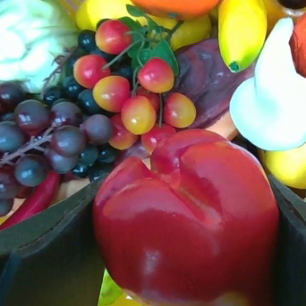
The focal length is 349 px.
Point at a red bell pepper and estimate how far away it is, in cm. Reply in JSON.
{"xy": [189, 239], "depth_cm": 9.3}
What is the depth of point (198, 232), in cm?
9.3
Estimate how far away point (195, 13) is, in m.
0.255
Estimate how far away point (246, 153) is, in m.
0.115
